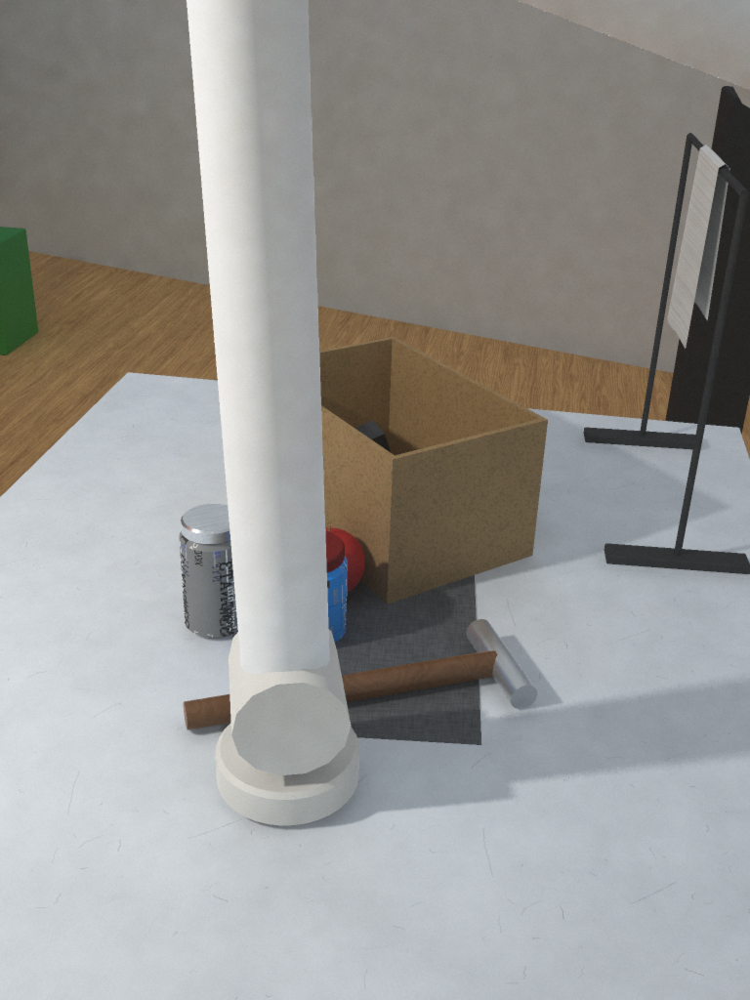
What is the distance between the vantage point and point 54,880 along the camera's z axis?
80.3 cm

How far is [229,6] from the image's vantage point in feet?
1.96

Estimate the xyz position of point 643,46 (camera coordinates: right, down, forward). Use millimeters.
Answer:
(164, -277, 659)

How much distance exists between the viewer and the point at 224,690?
100.6 centimetres

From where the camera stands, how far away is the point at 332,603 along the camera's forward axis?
1.04m

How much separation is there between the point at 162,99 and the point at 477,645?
3.60 m

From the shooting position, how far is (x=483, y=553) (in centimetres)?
119.1

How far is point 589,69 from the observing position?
3365mm

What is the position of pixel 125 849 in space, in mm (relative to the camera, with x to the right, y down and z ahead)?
(-192, 269, 832)

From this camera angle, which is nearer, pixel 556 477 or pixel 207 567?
pixel 207 567

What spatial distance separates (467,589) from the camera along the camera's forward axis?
117.1 cm

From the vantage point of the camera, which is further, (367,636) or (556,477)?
(556,477)

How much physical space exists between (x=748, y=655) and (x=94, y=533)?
73.2 centimetres

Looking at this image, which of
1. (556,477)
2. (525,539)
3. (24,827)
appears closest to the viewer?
(24,827)

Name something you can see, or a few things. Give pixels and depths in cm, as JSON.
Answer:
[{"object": "hammer", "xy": [409, 678], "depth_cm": 99.6}]

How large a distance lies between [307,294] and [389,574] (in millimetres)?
486

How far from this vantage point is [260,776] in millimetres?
855

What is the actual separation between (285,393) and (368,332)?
128.09 inches
